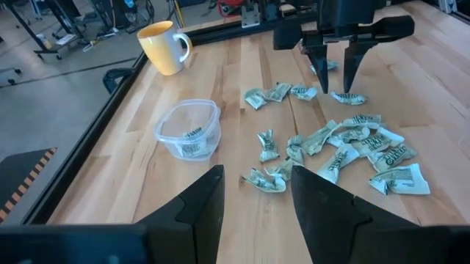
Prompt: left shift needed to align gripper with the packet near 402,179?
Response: No.

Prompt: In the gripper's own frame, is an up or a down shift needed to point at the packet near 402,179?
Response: Down.

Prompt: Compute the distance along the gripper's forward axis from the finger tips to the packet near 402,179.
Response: About 12.7 centimeters.

